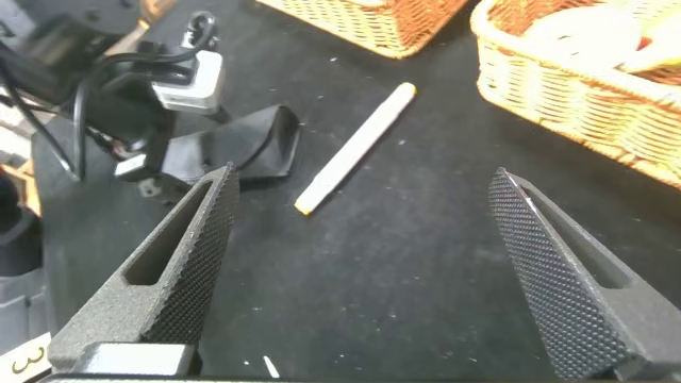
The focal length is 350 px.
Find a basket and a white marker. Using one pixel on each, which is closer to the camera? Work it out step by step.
Basket: at (611, 107), depth: about 20.2 cm
White marker: at (375, 127), depth: about 31.4 cm
Compare the depths: 20.2 < 31.4
Closer to the camera: basket
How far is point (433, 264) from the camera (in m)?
0.24
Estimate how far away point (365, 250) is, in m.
0.27
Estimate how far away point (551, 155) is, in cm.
24.4
